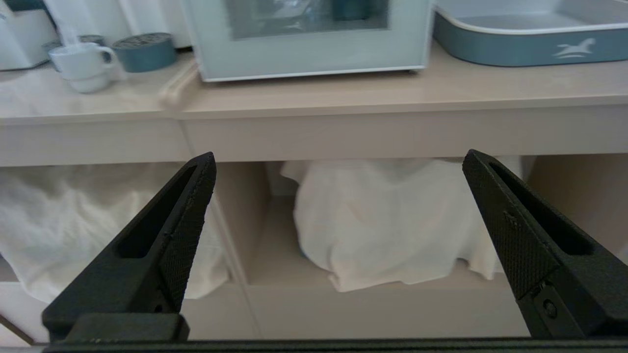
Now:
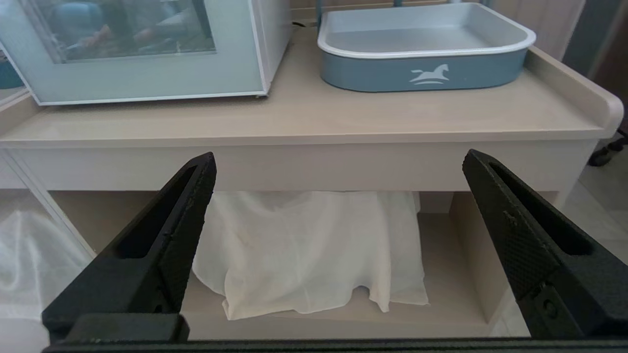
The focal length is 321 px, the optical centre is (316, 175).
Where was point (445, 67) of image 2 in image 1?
[591, 41]
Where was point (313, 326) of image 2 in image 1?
[416, 297]
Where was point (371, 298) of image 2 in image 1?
[472, 268]
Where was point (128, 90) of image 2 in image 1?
[293, 66]
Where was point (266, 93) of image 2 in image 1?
[425, 67]
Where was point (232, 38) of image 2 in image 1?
[407, 15]
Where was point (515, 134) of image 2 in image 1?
out of view
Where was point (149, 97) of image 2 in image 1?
[311, 72]
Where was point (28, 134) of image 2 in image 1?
[208, 106]
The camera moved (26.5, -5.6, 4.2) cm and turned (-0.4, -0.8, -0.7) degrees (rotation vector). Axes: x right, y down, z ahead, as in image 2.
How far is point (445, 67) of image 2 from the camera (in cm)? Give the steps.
Match in image 1: (591, 41)
Lens distortion: small
Without the rotation = (591, 41) rotated by (0.4, 0.8, 0.7) degrees = (601, 40)
Disparity in x = 601 - 445 = 156 px
Pixels from centre = 601 - 316 = 285 px
Depth = (focal length · move right - pixels from centre · move ahead) / disparity = (321 · 26.5 - 285 · 4.2) / 156 = (8506.5 - 1197) / 156 = 7309.5 / 156 = 46.9 cm
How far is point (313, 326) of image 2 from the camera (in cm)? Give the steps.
Match in image 1: (416, 297)
Lens distortion: small
Without the rotation = (416, 297) rotated by (0.4, 0.8, 0.7) degrees = (419, 296)
Disparity in x = 419 - 313 = 106 px
Pixels from centre = 419 - 316 = 103 px
Depth = (focal length · move right - pixels from centre · move ahead) / disparity = (321 · 26.5 - 103 · 4.2) / 106 = (8506.5 - 432.6) / 106 = 8073.9 / 106 = 76.2 cm
